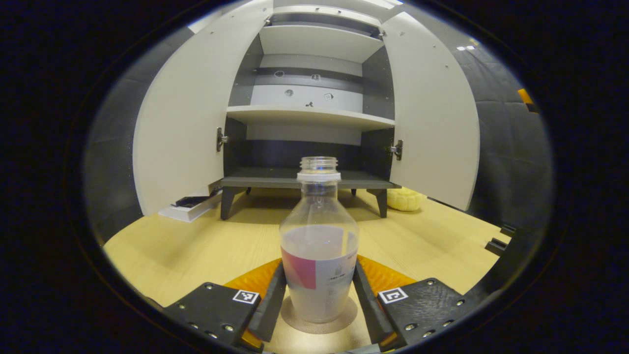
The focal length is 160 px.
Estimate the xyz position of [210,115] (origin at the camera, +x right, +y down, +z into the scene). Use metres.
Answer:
(-0.219, -0.152, 0.250)

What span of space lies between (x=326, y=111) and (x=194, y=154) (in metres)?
0.298

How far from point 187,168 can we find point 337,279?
0.909 feet

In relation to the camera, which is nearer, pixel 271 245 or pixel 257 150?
pixel 271 245

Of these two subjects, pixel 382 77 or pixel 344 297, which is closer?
pixel 344 297

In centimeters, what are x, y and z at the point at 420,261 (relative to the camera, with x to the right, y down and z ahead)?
(22.7, 20.0, 23.8)

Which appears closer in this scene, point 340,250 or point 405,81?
point 340,250

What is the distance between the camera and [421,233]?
0.351 metres

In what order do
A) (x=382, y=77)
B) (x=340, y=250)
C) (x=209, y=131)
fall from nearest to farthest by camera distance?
(x=340, y=250), (x=209, y=131), (x=382, y=77)

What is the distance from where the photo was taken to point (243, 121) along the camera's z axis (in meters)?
0.434

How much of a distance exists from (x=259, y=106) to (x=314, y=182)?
30.5 centimetres

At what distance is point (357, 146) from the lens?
61.9 cm

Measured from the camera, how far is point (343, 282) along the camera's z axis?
99mm

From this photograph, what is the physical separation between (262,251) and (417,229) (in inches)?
16.71

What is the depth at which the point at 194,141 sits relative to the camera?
0.211 metres

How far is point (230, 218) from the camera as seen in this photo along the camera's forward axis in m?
0.387

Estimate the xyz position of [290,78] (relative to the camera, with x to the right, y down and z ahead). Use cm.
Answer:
(-11.0, -50.2, 55.1)

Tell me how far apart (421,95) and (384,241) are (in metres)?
0.419

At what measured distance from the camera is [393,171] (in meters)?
0.407

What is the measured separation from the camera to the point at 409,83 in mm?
294

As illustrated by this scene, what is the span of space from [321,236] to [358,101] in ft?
2.422

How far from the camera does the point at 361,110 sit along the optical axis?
65.1 cm

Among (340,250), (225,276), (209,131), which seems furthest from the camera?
(209,131)
